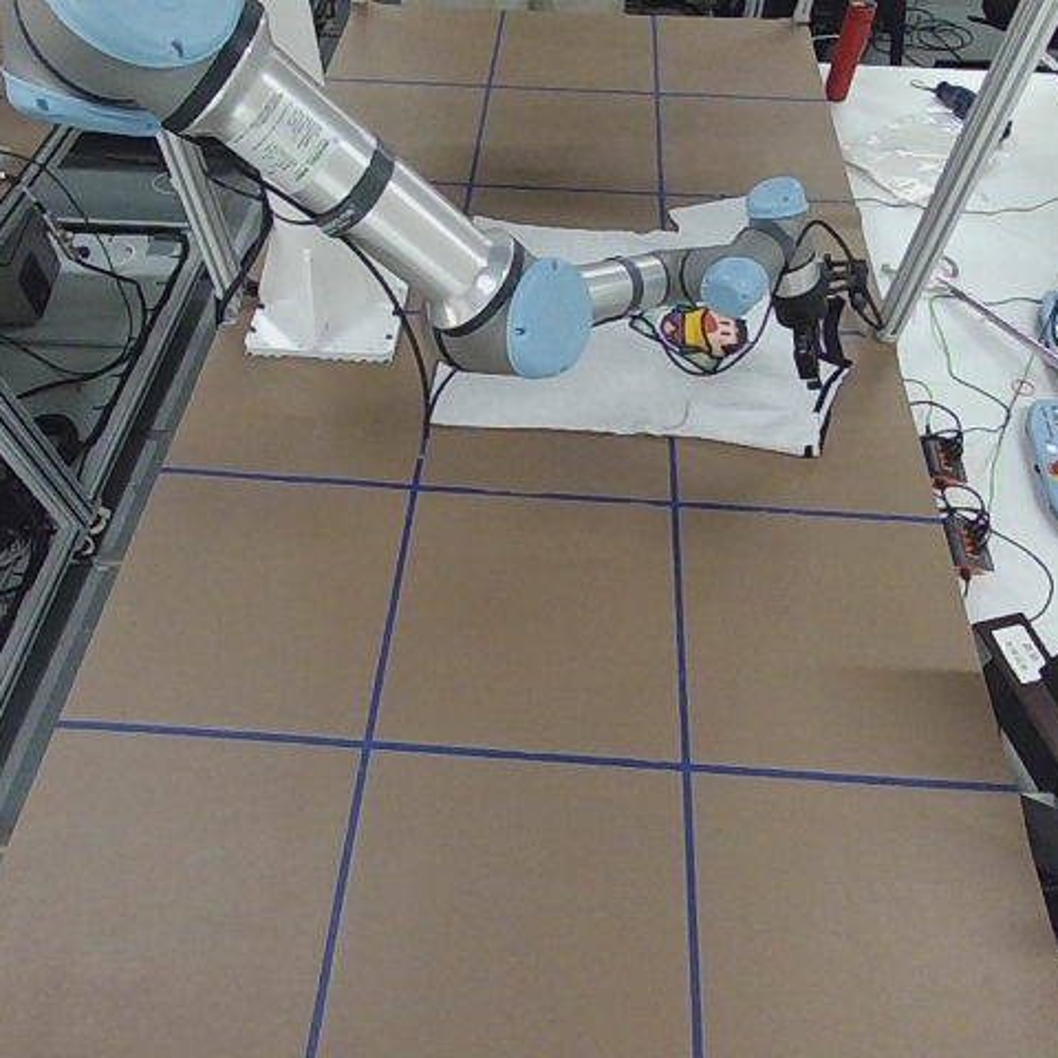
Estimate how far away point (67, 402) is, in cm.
232.5
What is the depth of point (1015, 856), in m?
0.948
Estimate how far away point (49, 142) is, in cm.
188.5
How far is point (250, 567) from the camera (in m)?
1.173
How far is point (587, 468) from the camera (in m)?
1.281
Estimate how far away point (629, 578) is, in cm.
116.0
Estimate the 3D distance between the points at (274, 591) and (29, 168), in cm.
133.7
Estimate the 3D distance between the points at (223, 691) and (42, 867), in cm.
27.0
